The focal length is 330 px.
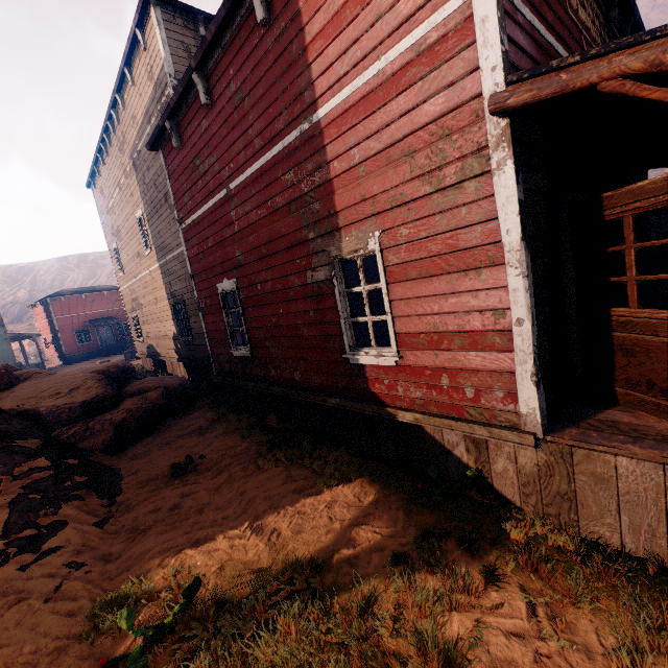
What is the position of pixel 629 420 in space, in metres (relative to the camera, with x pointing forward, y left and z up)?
(3.24, -2.87, -0.84)

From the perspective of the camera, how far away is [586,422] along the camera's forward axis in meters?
3.36

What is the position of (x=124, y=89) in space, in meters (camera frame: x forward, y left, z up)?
(11.86, 7.43, 8.69)

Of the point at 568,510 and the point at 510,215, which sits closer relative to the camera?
the point at 510,215

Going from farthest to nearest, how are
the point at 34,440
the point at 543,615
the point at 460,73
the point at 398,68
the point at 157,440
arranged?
the point at 157,440 > the point at 34,440 > the point at 398,68 > the point at 460,73 > the point at 543,615

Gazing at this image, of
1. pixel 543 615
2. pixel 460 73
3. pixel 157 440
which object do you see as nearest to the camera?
pixel 543 615

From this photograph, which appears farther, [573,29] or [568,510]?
[573,29]

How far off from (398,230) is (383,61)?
174cm

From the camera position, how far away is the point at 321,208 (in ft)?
15.5

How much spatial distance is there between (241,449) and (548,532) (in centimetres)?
519

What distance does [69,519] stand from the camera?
461 centimetres

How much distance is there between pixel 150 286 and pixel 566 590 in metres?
16.7

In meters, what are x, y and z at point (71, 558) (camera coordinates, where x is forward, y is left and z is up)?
(3.95, 3.10, -2.66)

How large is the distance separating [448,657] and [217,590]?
7.54 feet

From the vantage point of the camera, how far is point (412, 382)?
4281mm

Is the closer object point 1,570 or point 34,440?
point 1,570

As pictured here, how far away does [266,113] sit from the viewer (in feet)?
16.9

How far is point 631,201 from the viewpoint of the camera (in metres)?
3.03

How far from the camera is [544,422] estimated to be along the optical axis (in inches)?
129

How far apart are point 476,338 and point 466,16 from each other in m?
2.90

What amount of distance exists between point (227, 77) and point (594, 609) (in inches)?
320

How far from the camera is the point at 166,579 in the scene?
3.66 m

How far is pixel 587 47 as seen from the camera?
16.2 feet
